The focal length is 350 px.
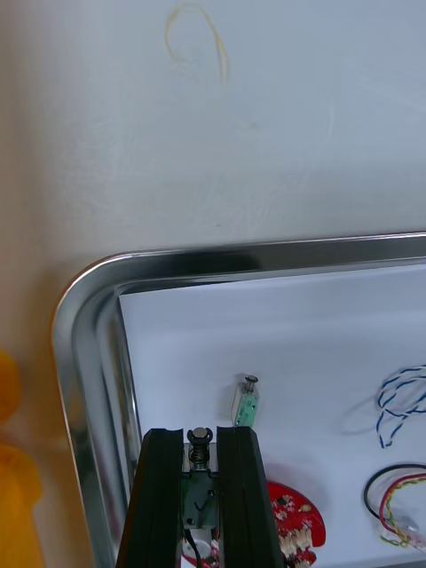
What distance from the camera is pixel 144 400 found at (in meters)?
0.187

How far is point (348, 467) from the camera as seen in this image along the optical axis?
20.9cm

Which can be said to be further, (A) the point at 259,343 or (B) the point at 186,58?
(A) the point at 259,343

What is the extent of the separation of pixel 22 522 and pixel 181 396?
120mm

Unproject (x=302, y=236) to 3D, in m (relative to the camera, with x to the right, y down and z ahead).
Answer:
(0.048, -0.019, 0.173)

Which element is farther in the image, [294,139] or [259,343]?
[259,343]

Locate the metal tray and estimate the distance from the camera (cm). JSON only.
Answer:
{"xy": [79, 355], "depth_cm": 15.0}

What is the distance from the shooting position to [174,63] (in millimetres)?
149

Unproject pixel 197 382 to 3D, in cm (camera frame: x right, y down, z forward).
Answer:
(-0.4, 5.7, 18.7)

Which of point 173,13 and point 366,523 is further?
point 366,523

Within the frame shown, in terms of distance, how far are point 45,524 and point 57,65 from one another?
0.801 ft

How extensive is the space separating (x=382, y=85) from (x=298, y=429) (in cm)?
18.2

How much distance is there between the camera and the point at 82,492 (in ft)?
0.539

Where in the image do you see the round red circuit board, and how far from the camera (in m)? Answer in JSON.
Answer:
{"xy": [295, 525], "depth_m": 0.199}

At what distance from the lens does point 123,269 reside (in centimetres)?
14.0

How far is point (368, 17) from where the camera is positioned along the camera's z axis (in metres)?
0.150

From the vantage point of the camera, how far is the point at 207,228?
16.8 centimetres

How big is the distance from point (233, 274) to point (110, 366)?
3.08 inches

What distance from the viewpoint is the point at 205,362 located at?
0.184 m
